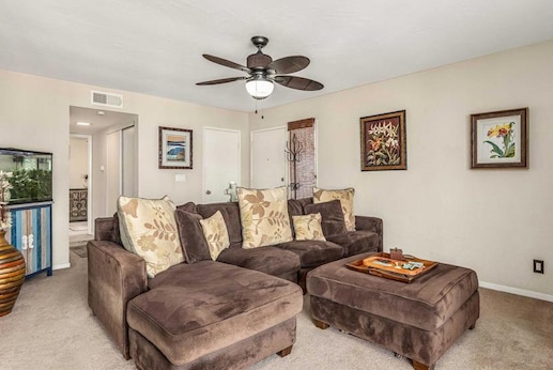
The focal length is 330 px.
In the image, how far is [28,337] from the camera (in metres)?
2.39

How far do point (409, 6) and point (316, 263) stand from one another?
2.29 meters

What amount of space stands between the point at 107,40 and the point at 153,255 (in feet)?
6.81

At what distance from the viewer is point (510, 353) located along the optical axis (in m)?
1.99

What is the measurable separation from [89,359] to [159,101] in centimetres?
393

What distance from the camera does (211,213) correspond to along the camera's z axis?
10.6ft

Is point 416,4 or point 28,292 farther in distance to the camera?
point 28,292

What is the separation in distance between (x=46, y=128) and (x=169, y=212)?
269cm

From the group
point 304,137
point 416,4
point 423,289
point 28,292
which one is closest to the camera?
point 423,289

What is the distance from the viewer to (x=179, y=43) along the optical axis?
3132 millimetres

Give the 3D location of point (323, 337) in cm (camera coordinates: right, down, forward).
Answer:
(33, 108, 227)

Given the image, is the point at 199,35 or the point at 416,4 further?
the point at 199,35

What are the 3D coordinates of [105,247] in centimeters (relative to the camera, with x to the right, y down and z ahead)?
(-118, 44, 233)

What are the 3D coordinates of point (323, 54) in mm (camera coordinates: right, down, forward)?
(476, -1301, 3322)

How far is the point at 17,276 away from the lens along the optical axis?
277 cm

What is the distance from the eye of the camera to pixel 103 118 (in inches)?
214

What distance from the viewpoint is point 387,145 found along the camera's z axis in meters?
4.14

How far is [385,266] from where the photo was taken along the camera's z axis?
229 centimetres

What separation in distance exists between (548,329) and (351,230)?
2.11 metres

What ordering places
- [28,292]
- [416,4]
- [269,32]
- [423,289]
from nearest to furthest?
[423,289]
[416,4]
[269,32]
[28,292]

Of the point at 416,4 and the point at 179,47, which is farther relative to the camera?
the point at 179,47

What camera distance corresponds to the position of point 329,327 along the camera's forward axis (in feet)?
7.91

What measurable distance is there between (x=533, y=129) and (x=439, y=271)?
73.1 inches
